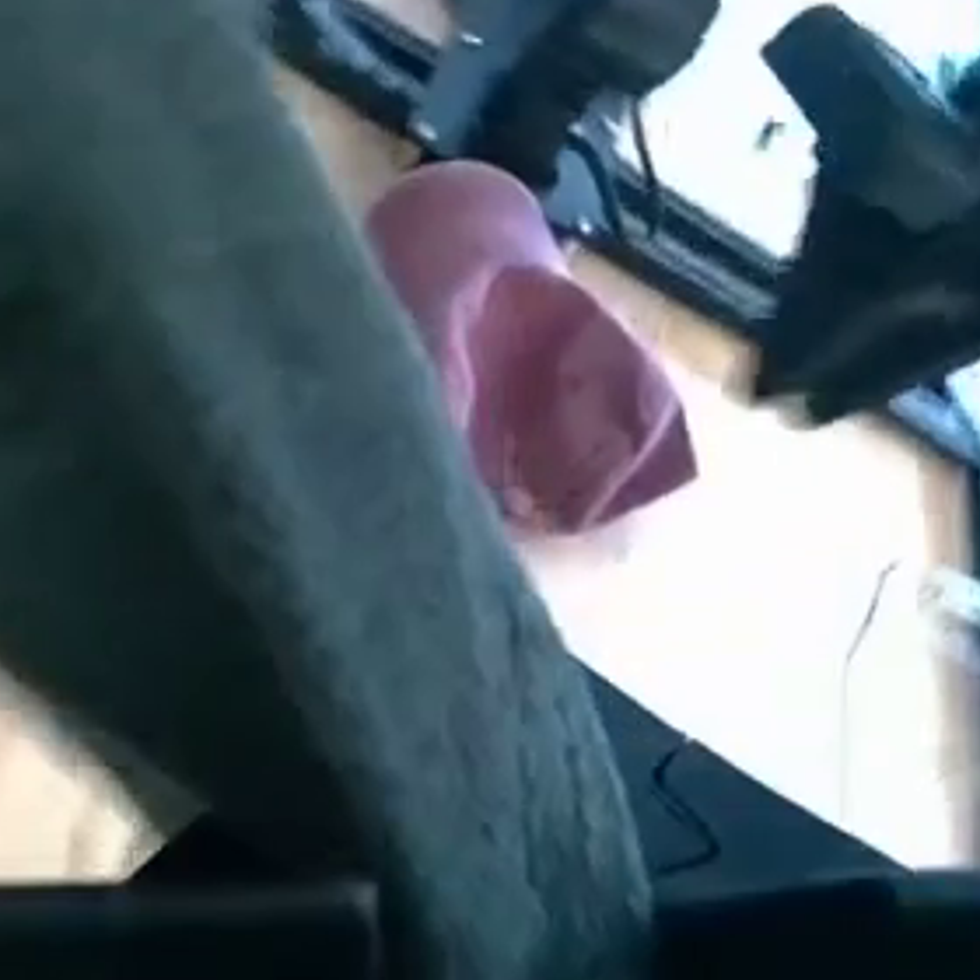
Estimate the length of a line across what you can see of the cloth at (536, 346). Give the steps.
Physical span ≈ 21.5 cm
Edges: (451, 161), (616, 517)
Apparent span = √((616 − 451)² + (517 − 161)²) = 392 px
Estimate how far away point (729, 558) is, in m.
0.612
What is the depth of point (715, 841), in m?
0.062
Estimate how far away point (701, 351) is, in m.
0.699
